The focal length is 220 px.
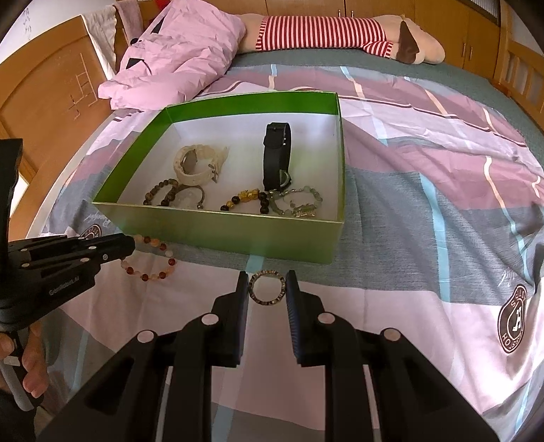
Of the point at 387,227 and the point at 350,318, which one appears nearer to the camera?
the point at 350,318

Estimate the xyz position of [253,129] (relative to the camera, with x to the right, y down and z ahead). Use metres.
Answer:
(-0.028, -0.140, 0.311)

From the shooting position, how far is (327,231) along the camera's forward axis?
147 mm

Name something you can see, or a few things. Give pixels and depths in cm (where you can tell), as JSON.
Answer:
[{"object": "patterned sheet", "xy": [430, 204], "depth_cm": 19.8}, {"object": "pink quilt", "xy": [180, 50], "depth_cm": 41.5}, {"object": "striped plush toy", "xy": [342, 30]}, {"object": "box", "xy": [236, 229], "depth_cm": 17.2}, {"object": "round metal ring", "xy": [267, 288]}]

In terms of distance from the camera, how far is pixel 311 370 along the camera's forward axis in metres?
0.143

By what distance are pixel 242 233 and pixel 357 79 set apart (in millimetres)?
488

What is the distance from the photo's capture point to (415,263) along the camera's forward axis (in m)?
0.177

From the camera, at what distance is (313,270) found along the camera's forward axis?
193mm

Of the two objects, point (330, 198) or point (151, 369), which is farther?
point (330, 198)

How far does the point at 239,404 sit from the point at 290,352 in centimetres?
6.6

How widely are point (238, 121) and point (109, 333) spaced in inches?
13.36

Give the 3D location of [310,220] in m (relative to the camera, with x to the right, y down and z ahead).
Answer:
(0.025, 0.000, 0.139)

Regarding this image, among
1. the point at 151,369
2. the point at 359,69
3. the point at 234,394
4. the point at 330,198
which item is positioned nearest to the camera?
the point at 151,369

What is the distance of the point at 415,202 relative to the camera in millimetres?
213

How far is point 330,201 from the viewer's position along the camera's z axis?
229 mm

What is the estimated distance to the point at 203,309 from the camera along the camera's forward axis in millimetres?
184

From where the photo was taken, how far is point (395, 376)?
4.5cm

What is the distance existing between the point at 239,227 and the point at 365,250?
12.1 centimetres
